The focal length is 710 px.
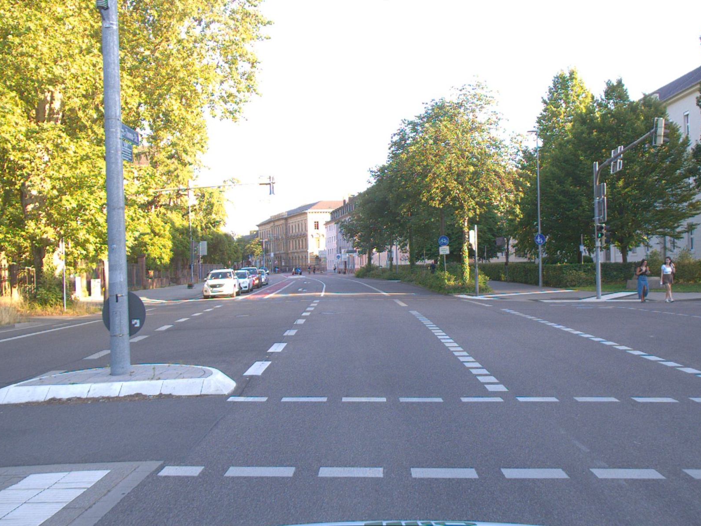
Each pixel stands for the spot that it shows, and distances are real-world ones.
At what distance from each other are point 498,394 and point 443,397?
74 centimetres

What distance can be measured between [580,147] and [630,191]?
4.42 metres

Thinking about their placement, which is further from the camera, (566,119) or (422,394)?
(566,119)

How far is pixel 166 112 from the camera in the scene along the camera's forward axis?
109ft

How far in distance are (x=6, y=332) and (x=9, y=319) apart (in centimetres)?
267

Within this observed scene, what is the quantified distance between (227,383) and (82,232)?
22826 millimetres

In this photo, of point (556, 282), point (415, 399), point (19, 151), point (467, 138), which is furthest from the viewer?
point (556, 282)

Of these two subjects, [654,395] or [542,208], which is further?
[542,208]

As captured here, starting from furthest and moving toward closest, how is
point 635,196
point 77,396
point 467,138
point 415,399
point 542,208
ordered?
1. point 542,208
2. point 635,196
3. point 467,138
4. point 77,396
5. point 415,399

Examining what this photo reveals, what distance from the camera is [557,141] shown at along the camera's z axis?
138ft

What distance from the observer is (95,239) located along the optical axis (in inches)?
1220

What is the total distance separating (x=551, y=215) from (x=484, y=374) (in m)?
32.9

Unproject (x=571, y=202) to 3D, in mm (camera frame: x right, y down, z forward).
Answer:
(12595, -3251, 39645)

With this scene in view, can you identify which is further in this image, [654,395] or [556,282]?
[556,282]

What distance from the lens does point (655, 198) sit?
36.3 metres

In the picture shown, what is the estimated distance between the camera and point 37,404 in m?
8.64

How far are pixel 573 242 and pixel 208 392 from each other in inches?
1564

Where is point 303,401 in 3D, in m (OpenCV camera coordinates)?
(-0.53, 1.51, 8.11)

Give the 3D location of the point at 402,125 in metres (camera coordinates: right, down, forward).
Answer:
(3.28, -8.28, 44.44)

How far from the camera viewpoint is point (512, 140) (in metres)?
34.9

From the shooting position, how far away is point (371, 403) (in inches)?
314

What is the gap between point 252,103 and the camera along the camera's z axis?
117 ft

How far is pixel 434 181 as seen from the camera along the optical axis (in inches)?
1395
